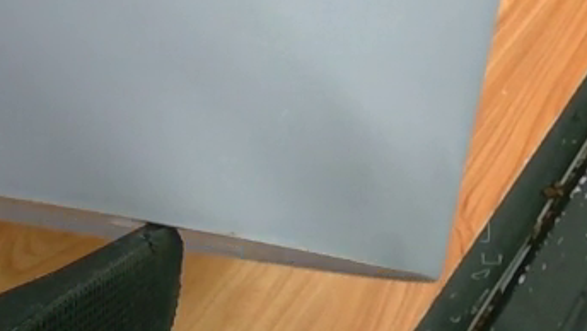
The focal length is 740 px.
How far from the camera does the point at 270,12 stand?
142 millimetres

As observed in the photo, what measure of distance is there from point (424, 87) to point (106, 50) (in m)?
0.067

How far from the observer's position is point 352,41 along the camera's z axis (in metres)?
0.149

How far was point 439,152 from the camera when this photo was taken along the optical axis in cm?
16.9

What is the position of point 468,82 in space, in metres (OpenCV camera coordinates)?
(0.042, -0.020, 0.172)

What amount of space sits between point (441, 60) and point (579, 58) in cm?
33.0

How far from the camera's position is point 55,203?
13.6cm

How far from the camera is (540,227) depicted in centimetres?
43.2

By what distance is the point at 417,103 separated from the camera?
16.1 centimetres

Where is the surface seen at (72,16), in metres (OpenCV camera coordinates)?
(-0.038, -0.026, 0.134)

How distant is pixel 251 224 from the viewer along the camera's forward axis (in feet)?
0.476

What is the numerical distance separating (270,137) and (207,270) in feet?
0.732

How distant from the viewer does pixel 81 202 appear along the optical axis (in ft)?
0.447

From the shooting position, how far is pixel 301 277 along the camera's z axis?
37.3 centimetres

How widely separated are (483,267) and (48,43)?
327mm

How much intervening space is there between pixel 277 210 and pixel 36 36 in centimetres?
5.3

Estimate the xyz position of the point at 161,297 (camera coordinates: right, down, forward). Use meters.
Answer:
(-0.024, 0.025, 0.144)

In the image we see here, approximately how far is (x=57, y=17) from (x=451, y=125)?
0.284 feet
